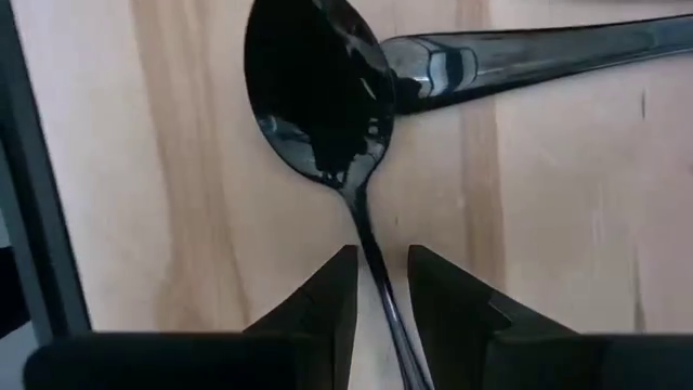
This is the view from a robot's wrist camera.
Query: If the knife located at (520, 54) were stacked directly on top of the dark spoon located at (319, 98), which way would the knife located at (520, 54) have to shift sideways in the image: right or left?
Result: Left.
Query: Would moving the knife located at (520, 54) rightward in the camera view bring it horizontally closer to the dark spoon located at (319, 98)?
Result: No.
